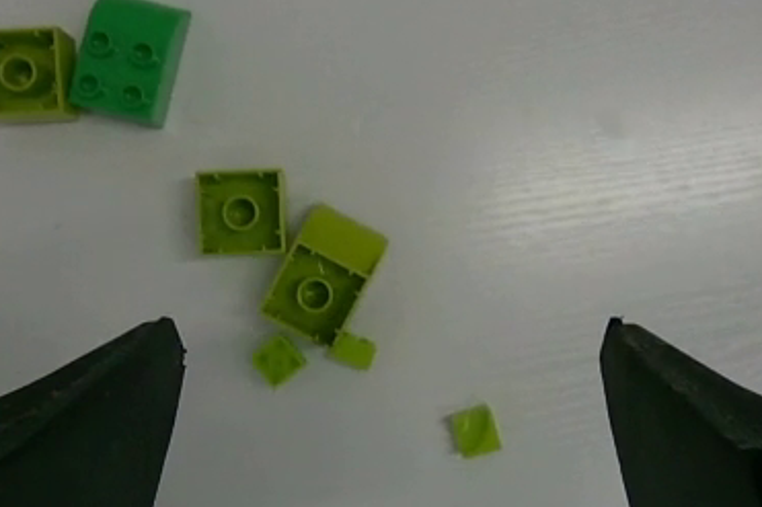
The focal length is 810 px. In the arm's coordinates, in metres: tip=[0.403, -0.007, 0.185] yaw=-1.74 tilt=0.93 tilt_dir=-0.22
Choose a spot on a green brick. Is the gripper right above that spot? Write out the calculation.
Green brick: at (132, 58)
Spot straight below the gripper: (378, 310)
Error right in the picture ~ -0.088 m
Error up in the picture ~ 0.094 m
Picture right, in the arm's axes = (cos(yaw), sin(yaw)) = (cos(-1.74), sin(-1.74)) = (-0.168, -0.986)
Picture up, in the arm's axes = (-sin(yaw), cos(yaw)) = (0.986, -0.168)
Move = error right * picture right + error up * picture up = -0.088 * (-0.168, -0.986) + 0.094 * (0.986, -0.168) = (0.107, 0.071) m
New position = tip + move = (0.403, -0.007) + (0.107, 0.071) = (0.510, 0.064) m
Distance to move = sqrt(0.107**2 + 0.071**2) = 0.128 m
Lined up (within 0.02 m)? 0.128 >= 0.02, so no
